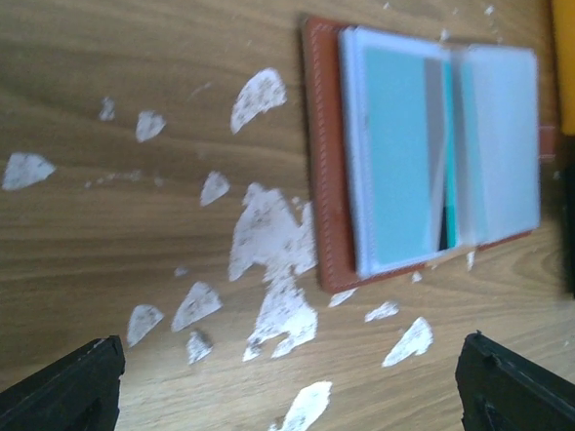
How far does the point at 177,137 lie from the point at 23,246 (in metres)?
0.051

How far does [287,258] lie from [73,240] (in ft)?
0.230

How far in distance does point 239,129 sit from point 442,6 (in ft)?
0.431

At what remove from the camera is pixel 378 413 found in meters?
0.168

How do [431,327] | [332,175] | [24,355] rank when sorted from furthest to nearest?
1. [431,327]
2. [332,175]
3. [24,355]

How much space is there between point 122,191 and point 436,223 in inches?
5.09

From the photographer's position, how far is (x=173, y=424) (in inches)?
4.67

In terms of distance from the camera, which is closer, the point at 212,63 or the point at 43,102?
the point at 43,102

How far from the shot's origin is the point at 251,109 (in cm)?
13.2

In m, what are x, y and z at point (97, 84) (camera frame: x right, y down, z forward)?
(-0.053, -0.037, 0.106)

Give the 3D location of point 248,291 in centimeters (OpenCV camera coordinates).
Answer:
(-1.4, 2.6, 13.3)

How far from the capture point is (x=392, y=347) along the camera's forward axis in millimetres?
172

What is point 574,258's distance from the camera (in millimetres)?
270

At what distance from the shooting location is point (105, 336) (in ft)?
0.355

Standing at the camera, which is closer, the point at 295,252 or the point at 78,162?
the point at 78,162

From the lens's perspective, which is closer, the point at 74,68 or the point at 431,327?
the point at 74,68

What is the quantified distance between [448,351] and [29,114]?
0.663 feet

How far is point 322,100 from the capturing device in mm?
141

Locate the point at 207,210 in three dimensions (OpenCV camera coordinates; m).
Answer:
(-0.026, -0.002, 0.124)

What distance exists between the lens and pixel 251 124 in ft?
0.435

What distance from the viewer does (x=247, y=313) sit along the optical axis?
0.132m

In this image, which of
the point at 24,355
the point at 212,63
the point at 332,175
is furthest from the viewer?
the point at 332,175

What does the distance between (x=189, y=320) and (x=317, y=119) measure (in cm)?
8.3
